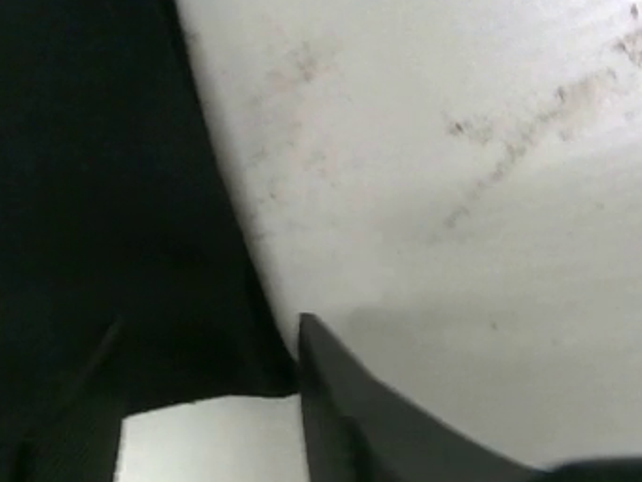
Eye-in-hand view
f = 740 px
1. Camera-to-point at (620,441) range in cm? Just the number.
15.3
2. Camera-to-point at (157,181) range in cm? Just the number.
18.2
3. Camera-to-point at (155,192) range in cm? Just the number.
18.3
